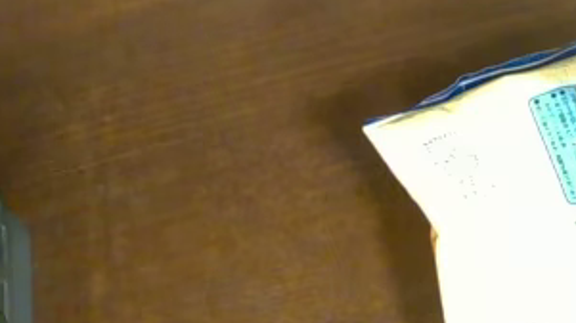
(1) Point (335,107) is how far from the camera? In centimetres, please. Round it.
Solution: 39 cm
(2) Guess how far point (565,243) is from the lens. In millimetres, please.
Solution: 303 mm
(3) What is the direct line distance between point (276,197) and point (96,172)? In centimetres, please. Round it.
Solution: 12 cm
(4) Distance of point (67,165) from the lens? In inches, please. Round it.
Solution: 16 in
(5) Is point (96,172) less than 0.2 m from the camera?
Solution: no
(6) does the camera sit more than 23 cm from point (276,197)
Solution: yes
